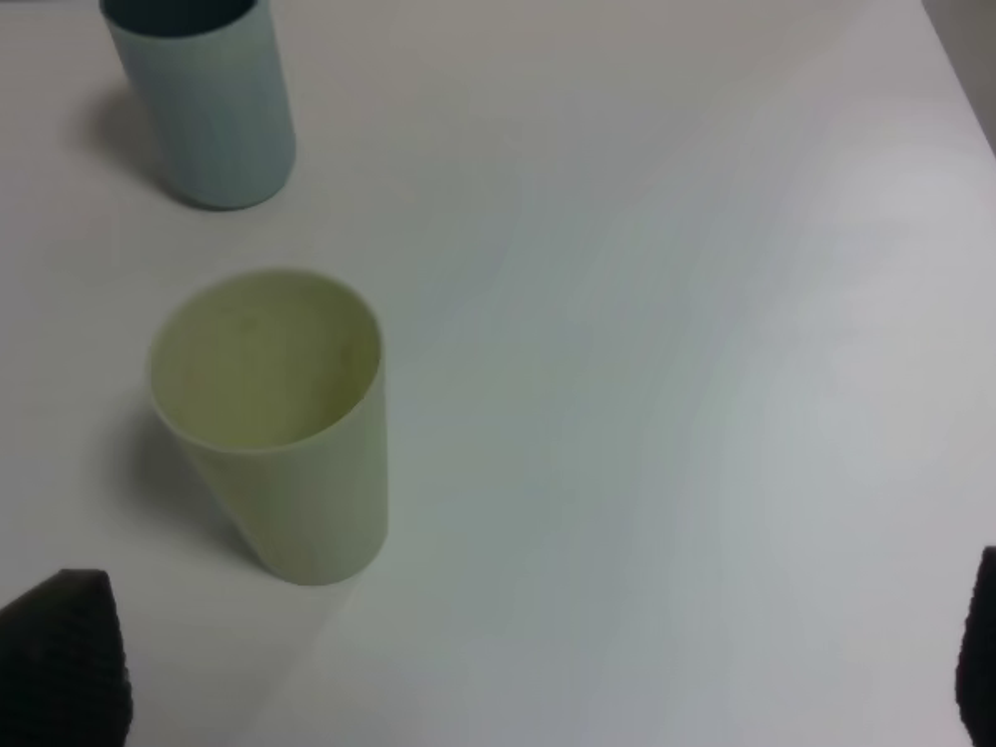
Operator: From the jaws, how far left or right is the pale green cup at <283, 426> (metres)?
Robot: 0.09 metres left
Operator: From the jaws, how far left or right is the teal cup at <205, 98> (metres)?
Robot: 0.13 metres left
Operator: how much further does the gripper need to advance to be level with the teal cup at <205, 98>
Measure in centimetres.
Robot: 37 centimetres
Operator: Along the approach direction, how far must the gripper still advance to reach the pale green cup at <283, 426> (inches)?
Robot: 10 inches
